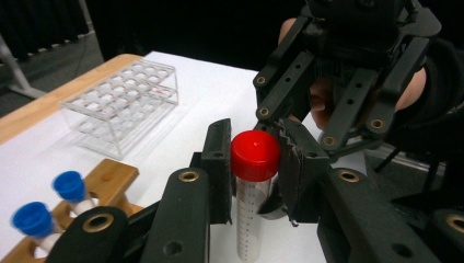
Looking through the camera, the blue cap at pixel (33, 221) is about 132 mm away.
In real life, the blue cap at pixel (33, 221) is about 22 mm long.
